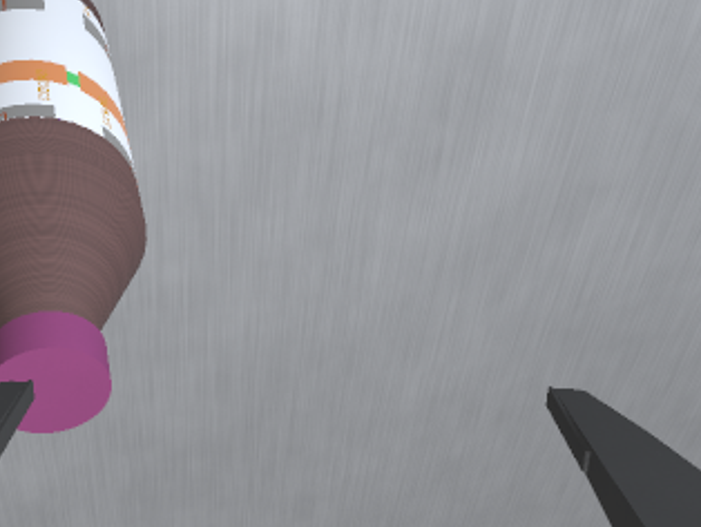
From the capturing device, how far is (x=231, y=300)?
1.575 feet

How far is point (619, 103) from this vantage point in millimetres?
476

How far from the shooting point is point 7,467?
0.51m

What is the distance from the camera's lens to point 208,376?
0.51m

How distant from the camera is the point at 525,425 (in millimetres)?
641

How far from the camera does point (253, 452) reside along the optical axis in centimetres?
56.8

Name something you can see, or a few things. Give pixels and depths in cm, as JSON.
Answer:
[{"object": "bottle", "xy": [34, 188], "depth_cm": 23.1}]

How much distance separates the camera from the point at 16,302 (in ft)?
0.71
